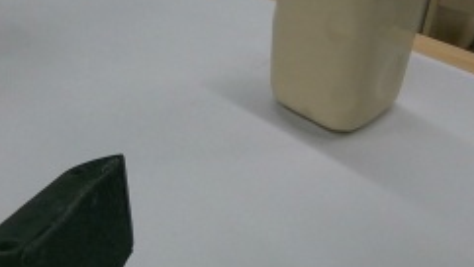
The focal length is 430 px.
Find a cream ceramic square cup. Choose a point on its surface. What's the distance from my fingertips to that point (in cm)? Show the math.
Where the fingertips would meet: at (309, 171), depth ≈ 11.2 cm
Cream ceramic square cup: at (347, 16), depth ≈ 24.3 cm
Forward = object depth − fingertip depth = 24.3 − 11.2 = 13.1 cm
Right of the fingertips ≈ 3.2 cm
Down from the fingertips ≈ -8.1 cm
Total distance = √(forward² + right² + down²) = √(13.1² + 3.2² + (-8.1)²) = 15.7 cm
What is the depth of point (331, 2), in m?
0.24
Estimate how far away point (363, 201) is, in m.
0.25
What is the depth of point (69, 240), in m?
0.07
